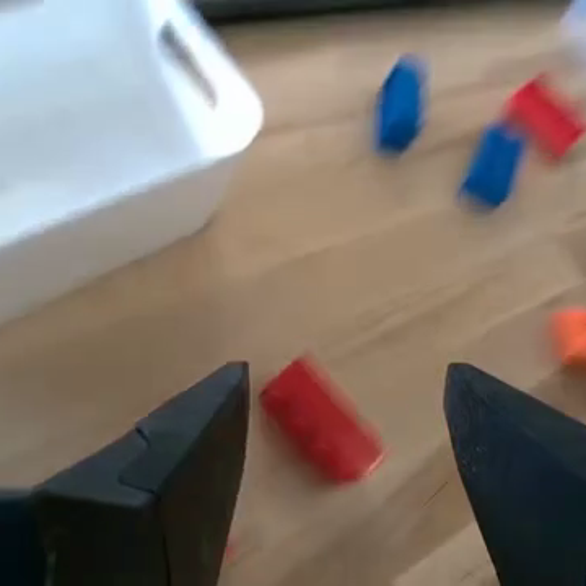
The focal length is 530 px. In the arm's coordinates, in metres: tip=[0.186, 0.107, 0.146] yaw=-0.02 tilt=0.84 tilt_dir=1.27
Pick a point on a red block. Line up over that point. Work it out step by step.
Red block: pixel (310, 409)
Going straight down, the gripper lands at: (224, 481)
Gap right in the image ≈ 0.034 m
Gap up in the image ≈ 0.031 m
Image right, in the arm's axes = (cos(yaw), sin(yaw)) = (cos(-0.02), sin(-0.02)) = (1.000, -0.020)
Image up, in the arm's axes = (-sin(yaw), cos(yaw)) = (0.020, 1.000)
Move = gap right · image right + gap up · image up = 0.034 · (1.000, -0.020) + 0.031 · (0.020, 1.000) = (0.035, 0.030) m
Goal = tip + move = (0.186, 0.107) + (0.035, 0.030) = (0.221, 0.137) m
Distance to move = √(0.035² + 0.030²) = 0.046 m
Lined up already (within 0.02 m)? 0.046 ≥ 0.02, so no
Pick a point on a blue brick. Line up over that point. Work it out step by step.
Blue brick: pixel (399, 100)
Going straight down, the gripper lands at: (224, 481)
Gap right in the image ≈ 0.098 m
Gap up in the image ≈ 0.250 m
Image right, in the arm's axes = (cos(yaw), sin(yaw)) = (cos(-0.02), sin(-0.02)) = (1.000, -0.020)
Image up, in the arm's axes = (-sin(yaw), cos(yaw)) = (0.020, 1.000)
Move = gap right · image right + gap up · image up = 0.098 · (1.000, -0.020) + 0.250 · (0.020, 1.000) = (0.103, 0.248) m
Goal = tip + move = (0.186, 0.107) + (0.103, 0.248) = (0.289, 0.355) m
Distance to move = √(0.103² + 0.248²) = 0.269 m
Lined up already (within 0.02 m)? 0.269 ≥ 0.02, so no
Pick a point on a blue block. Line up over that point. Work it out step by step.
Blue block: pixel (487, 186)
Going straight down, the gripper lands at: (224, 481)
Gap right in the image ≈ 0.171 m
Gap up in the image ≈ 0.203 m
Image right, in the arm's axes = (cos(yaw), sin(yaw)) = (cos(-0.02), sin(-0.02)) = (1.000, -0.020)
Image up, in the arm's axes = (-sin(yaw), cos(yaw)) = (0.020, 1.000)
Move = gap right · image right + gap up · image up = 0.171 · (1.000, -0.020) + 0.203 · (0.020, 1.000) = (0.175, 0.200) m
Goal = tip + move = (0.186, 0.107) + (0.175, 0.200) = (0.361, 0.307) m
Distance to move = √(0.175² + 0.200²) = 0.266 m
Lined up already (within 0.02 m)? 0.266 ≥ 0.02, so no
